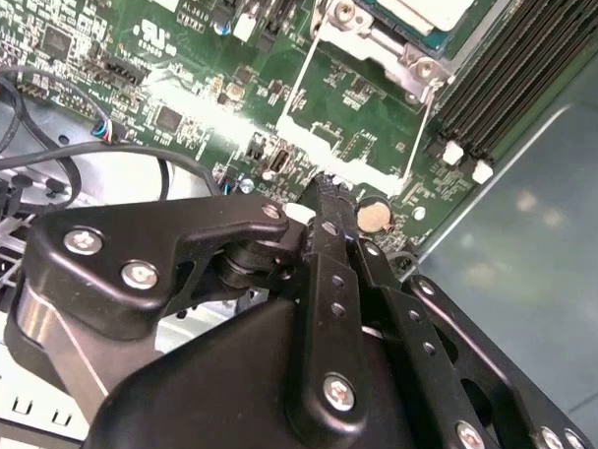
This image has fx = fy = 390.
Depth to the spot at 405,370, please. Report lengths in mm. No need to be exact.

79

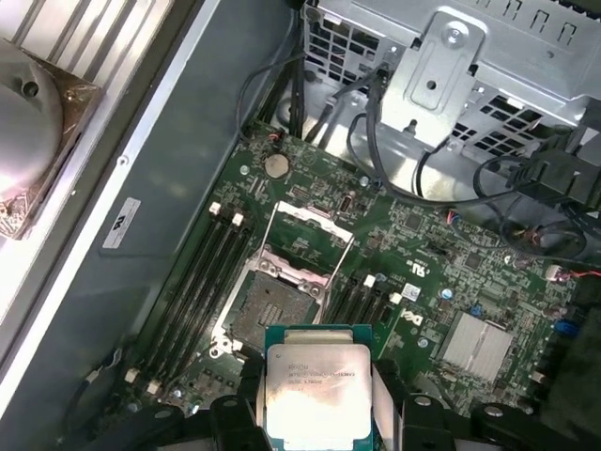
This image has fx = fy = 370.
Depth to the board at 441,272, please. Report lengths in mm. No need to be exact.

306

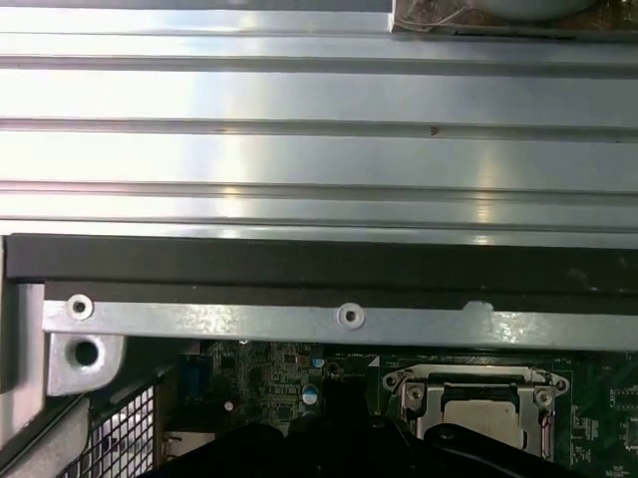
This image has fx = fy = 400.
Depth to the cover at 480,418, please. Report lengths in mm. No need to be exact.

210

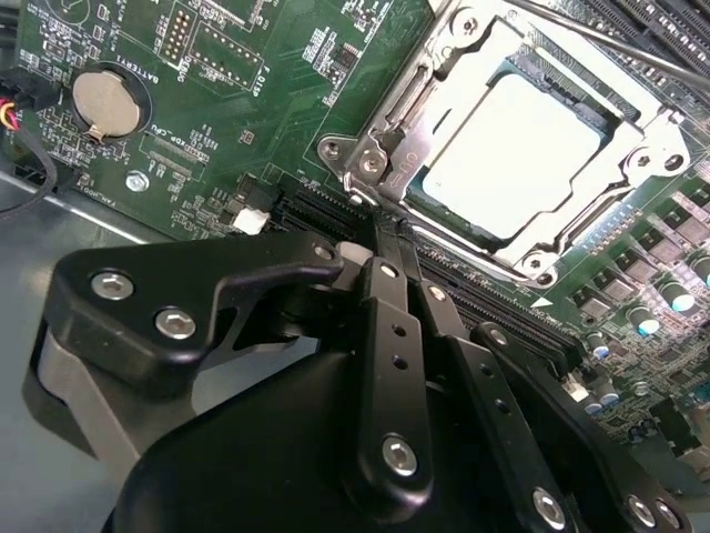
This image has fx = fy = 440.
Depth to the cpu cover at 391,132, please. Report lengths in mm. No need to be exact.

134

